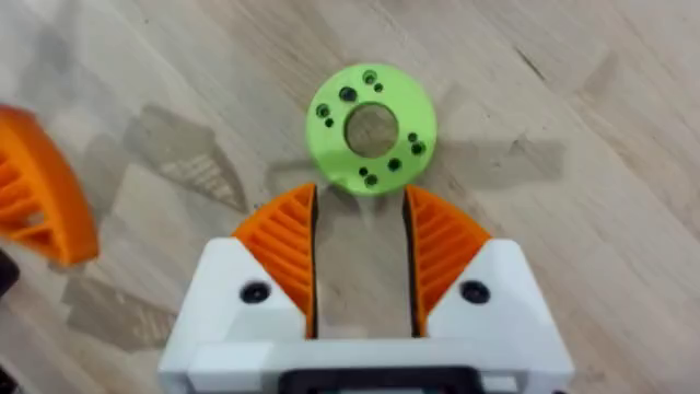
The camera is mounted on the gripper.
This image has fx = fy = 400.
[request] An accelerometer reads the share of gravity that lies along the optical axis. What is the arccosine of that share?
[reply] 6 deg
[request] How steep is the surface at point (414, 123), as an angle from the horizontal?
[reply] 2 deg
